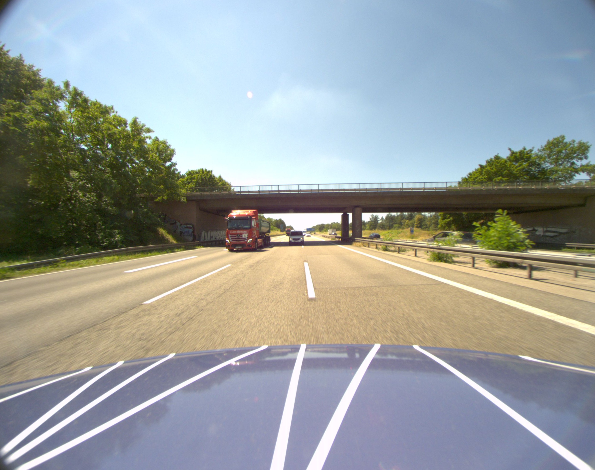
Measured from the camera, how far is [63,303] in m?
5.74

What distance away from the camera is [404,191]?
26.3 m

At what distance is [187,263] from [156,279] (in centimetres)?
468

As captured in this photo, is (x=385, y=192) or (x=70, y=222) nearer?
(x=70, y=222)

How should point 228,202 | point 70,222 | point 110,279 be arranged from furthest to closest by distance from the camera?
point 228,202
point 70,222
point 110,279

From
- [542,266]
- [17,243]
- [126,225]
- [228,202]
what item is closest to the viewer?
[542,266]

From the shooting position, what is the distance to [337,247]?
21.8 metres

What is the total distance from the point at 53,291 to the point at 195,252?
43.3 ft

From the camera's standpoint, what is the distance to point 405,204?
26840 mm

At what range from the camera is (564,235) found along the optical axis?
84.7 feet

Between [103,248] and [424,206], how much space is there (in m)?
38.7

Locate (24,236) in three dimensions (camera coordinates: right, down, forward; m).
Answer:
(-18.90, 0.14, 15.74)

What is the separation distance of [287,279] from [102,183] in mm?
18953

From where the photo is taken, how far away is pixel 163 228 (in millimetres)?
23922

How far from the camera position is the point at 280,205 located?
28588mm

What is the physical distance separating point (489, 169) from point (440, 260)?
133 ft

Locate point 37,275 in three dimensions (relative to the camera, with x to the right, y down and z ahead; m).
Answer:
(-11.27, 1.76, 9.83)

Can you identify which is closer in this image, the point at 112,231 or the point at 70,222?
the point at 70,222

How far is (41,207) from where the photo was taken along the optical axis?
17.9 m

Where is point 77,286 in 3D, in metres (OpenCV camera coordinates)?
(-7.52, 1.74, 7.71)

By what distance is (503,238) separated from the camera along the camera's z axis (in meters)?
8.32

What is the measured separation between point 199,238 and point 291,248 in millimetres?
14298

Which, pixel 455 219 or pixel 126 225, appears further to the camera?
pixel 455 219
